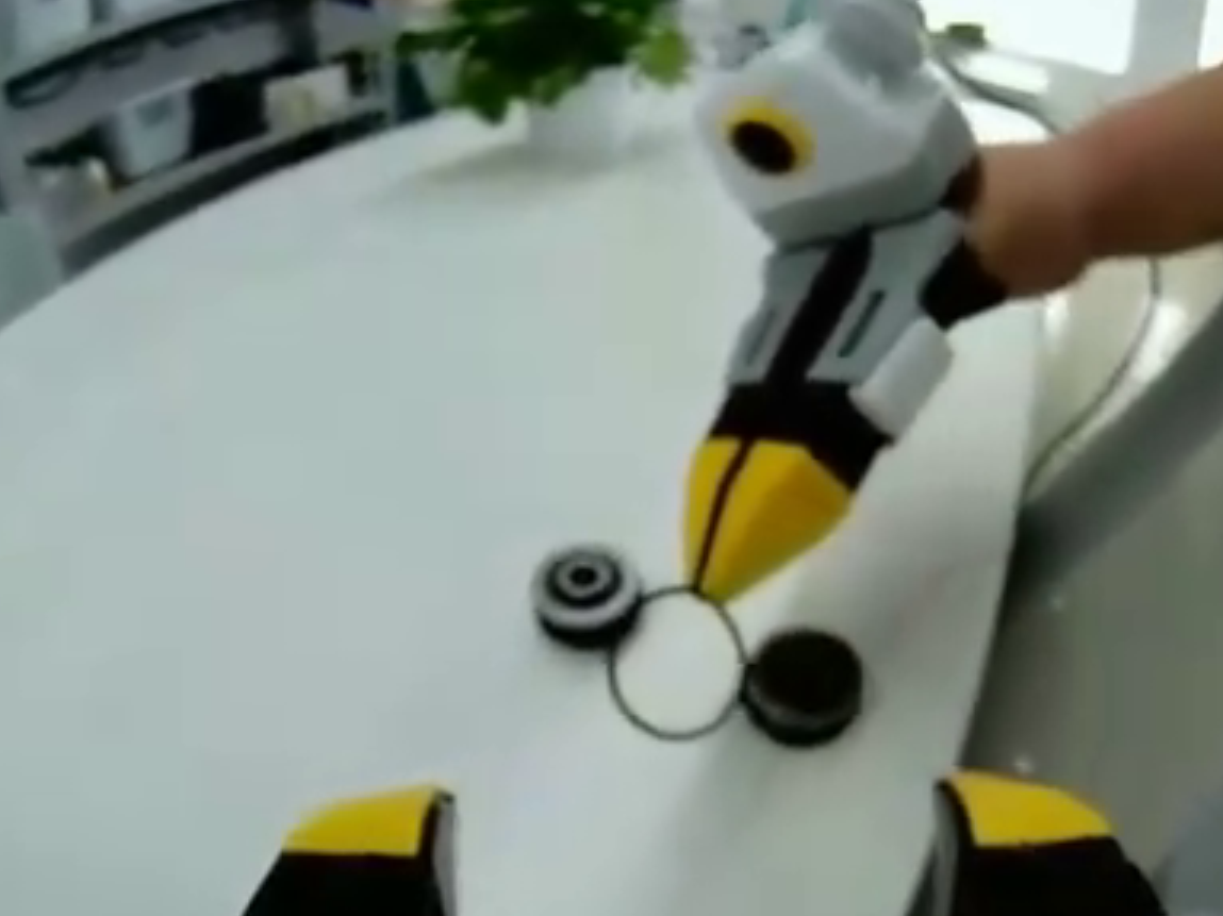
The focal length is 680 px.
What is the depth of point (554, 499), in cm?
32.4
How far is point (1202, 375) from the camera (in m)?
0.232
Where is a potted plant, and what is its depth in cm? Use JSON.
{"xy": [547, 36], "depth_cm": 68.2}
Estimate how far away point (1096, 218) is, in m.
0.213
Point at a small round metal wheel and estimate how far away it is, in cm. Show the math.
Location: (582, 588)
Endpoints: (534, 598), (640, 598)
Size in the image = 640 − 534 = 106 px
Real size ≈ 4.1 cm
Depth = focal length × real size / size in the image = 680 × 4.1 / 106 = 26.3 cm
